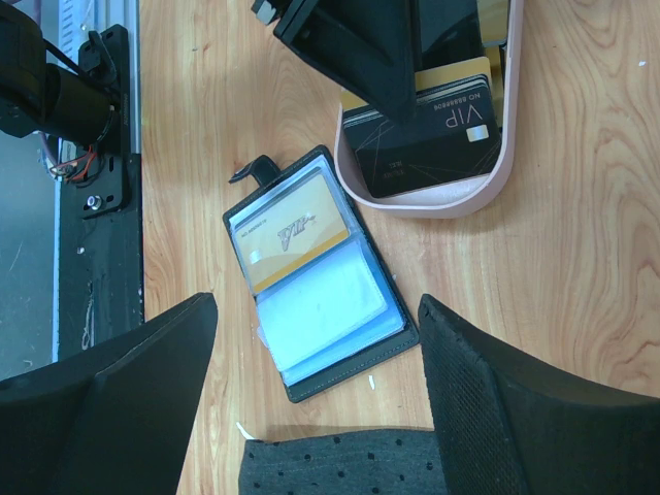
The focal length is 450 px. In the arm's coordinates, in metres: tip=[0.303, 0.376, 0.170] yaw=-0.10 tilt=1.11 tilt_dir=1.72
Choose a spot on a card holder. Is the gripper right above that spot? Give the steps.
Card holder: at (374, 334)
Going straight down, the gripper lands at: (423, 315)
Gap right in the picture ~ -0.028 m
Gap up in the picture ~ -0.012 m
Picture right, in the arm's axes = (cos(yaw), sin(yaw)) = (cos(-0.10), sin(-0.10)) = (0.995, -0.100)
Picture up, in the arm's axes = (-sin(yaw), cos(yaw)) = (0.100, 0.995)
Move = gap right * picture right + gap up * picture up = -0.028 * (0.995, -0.100) + (-0.012) * (0.100, 0.995) = (-0.029, -0.009) m
Target = tip + move = (0.303, 0.376) + (-0.029, -0.009) = (0.274, 0.367) m
Length of the move = sqrt((-0.029)**2 + (-0.009)**2) = 0.030 m
Lined up (within 0.02 m)? 0.030 >= 0.02, so no
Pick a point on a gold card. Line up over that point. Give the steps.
Gold card: at (299, 227)
Going straight down, the gripper lands at: (423, 315)
Gap right in the picture ~ -0.085 m
Gap up in the picture ~ 0.063 m
Picture right, in the arm's axes = (cos(yaw), sin(yaw)) = (cos(-0.10), sin(-0.10)) = (0.995, -0.100)
Picture up, in the arm's axes = (-sin(yaw), cos(yaw)) = (0.100, 0.995)
Move = gap right * picture right + gap up * picture up = -0.085 * (0.995, -0.100) + 0.063 * (0.100, 0.995) = (-0.078, 0.071) m
Target = tip + move = (0.303, 0.376) + (-0.078, 0.071) = (0.225, 0.447) m
Length of the move = sqrt((-0.078)**2 + 0.071**2) = 0.105 m
Lined up to begin with (within 0.02 m)? 0.105 >= 0.02, so no
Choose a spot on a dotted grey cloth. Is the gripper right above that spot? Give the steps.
Dotted grey cloth: at (377, 461)
Going straight down, the gripper lands at: (423, 315)
Gap right in the picture ~ -0.031 m
Gap up in the picture ~ -0.090 m
Picture right, in the arm's axes = (cos(yaw), sin(yaw)) = (cos(-0.10), sin(-0.10)) = (0.995, -0.100)
Picture up, in the arm's axes = (-sin(yaw), cos(yaw)) = (0.100, 0.995)
Move = gap right * picture right + gap up * picture up = -0.031 * (0.995, -0.100) + (-0.090) * (0.100, 0.995) = (-0.040, -0.086) m
Target = tip + move = (0.303, 0.376) + (-0.040, -0.086) = (0.263, 0.290) m
Length of the move = sqrt((-0.040)**2 + (-0.086)**2) = 0.095 m
Lined up (within 0.02 m)? 0.095 >= 0.02, so no
